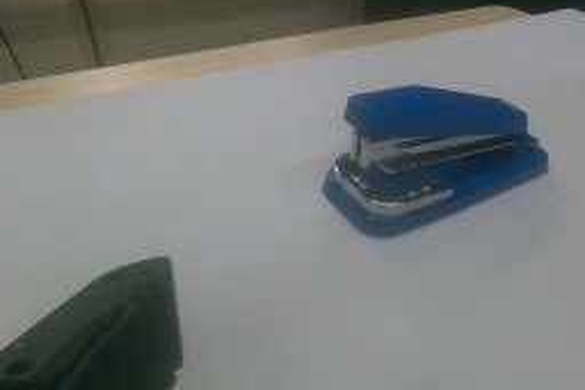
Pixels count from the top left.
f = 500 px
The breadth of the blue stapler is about 3 inches.
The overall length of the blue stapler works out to 4 inches.
